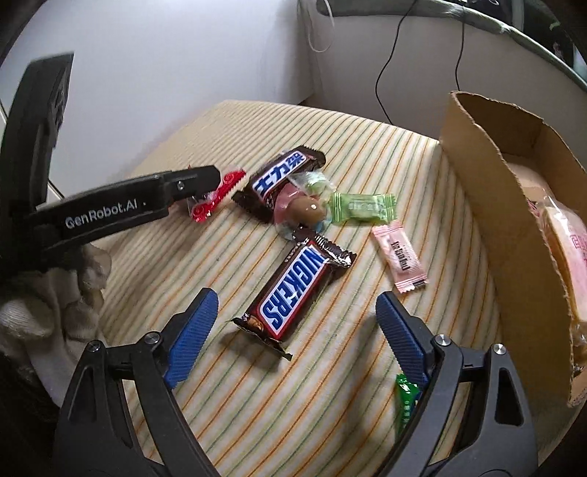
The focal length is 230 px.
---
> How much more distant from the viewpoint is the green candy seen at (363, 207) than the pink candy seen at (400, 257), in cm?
2.4 centimeters
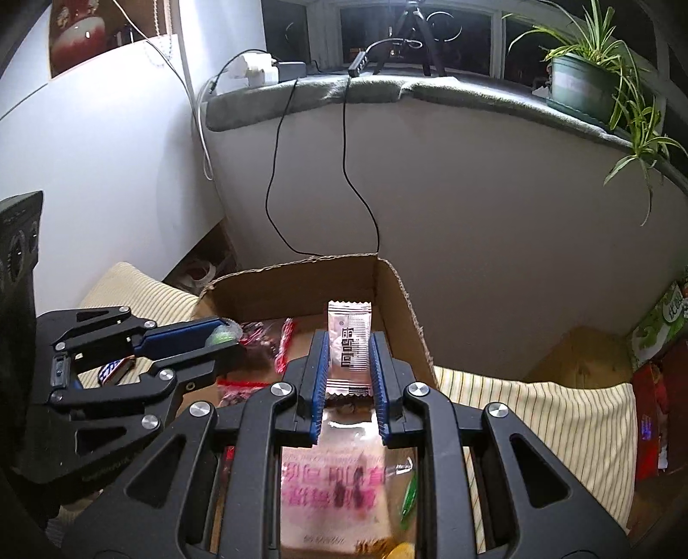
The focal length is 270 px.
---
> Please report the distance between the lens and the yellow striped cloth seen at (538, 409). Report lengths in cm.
16.3 centimeters
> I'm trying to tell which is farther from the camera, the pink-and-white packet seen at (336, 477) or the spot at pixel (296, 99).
the spot at pixel (296, 99)
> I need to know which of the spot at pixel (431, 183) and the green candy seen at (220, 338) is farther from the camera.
the spot at pixel (431, 183)
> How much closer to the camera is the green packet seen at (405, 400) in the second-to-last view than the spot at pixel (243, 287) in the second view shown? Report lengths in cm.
15.0 centimeters
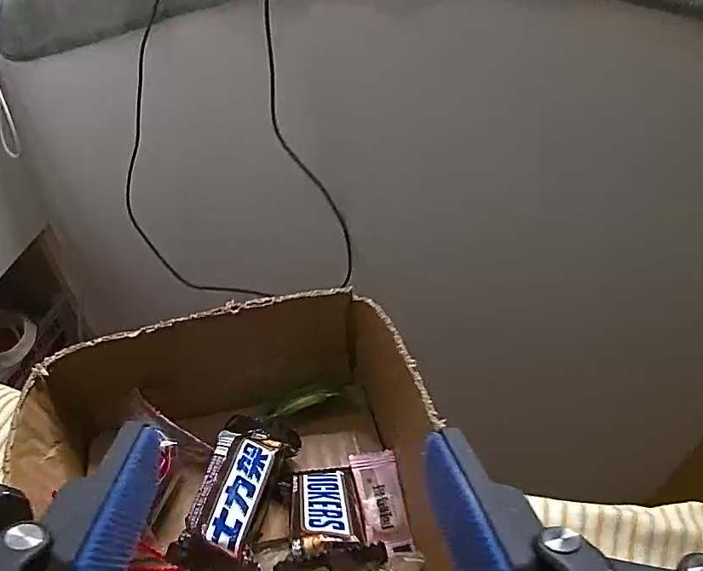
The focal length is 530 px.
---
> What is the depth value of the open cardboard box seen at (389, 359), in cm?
22.6 centimeters
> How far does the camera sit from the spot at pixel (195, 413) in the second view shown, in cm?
6.1 centimeters
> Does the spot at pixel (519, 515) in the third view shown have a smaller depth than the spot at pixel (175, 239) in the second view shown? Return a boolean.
true
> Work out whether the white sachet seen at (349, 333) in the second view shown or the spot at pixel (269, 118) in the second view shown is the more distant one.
the spot at pixel (269, 118) in the second view shown
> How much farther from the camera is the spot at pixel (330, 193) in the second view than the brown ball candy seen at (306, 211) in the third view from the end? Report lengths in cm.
33.1 centimeters
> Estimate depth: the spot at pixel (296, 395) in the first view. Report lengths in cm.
9.7 centimeters
